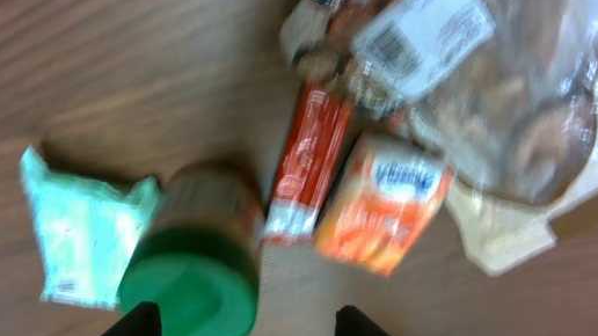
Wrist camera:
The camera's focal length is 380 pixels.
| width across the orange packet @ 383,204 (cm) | 5.5 |
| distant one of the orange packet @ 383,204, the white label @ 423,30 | orange packet |
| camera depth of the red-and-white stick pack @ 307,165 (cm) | 21.3 |
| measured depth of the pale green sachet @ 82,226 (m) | 0.227 |
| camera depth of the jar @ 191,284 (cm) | 16.6 |
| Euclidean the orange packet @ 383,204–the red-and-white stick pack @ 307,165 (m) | 0.046 |
